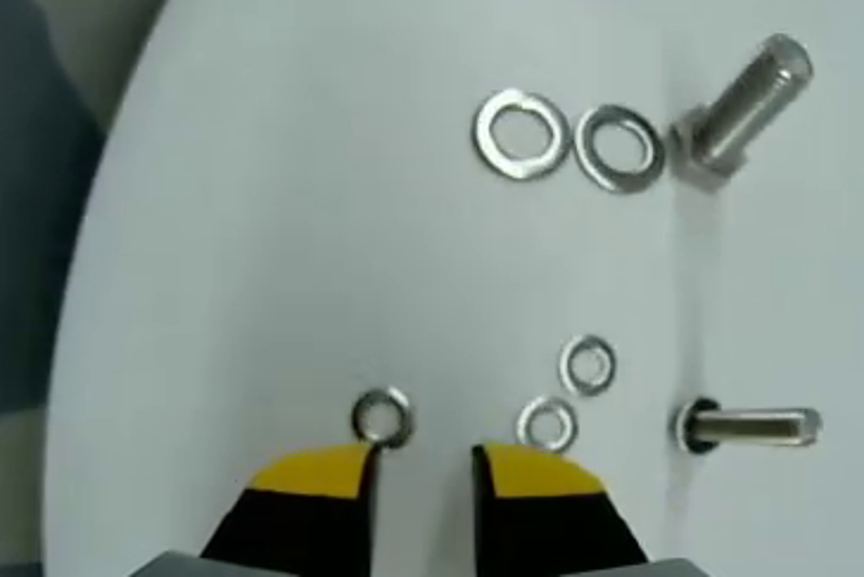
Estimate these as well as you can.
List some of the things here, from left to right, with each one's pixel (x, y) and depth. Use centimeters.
silver metal washer: [371, 400]; 14.5 cm
silver metal washer: [540, 407]; 14.2 cm
silver metal washer: [549, 160]; 17.0 cm
silver metal washer: [570, 359]; 14.7 cm
silver metal washer: [606, 115]; 17.6 cm
silver metal bolt: [701, 426]; 12.9 cm
silver metal bolt: [713, 141]; 15.0 cm

